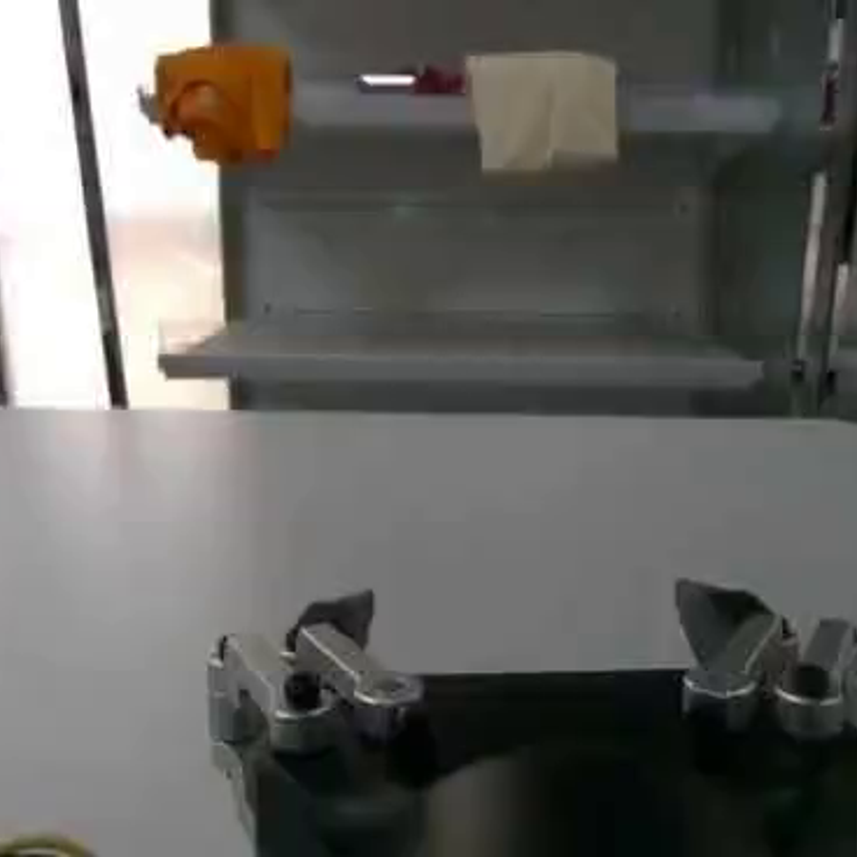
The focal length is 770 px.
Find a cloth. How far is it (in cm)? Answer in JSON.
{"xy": [541, 94], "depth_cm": 104.8}
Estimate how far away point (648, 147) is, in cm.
140.5
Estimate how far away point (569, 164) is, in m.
1.079
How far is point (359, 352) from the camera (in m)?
1.181
